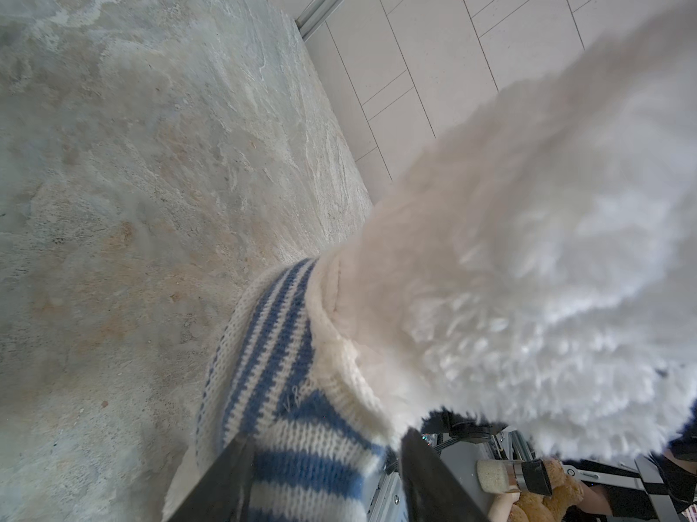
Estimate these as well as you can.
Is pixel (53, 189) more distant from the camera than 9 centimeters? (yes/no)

Yes.

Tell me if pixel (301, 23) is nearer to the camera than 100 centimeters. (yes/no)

Yes.

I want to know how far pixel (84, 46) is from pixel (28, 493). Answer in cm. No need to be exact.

32 centimeters.

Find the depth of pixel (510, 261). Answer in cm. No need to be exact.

6 centimeters.

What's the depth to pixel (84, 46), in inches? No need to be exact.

10 inches.

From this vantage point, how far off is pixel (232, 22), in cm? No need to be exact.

47 centimeters.

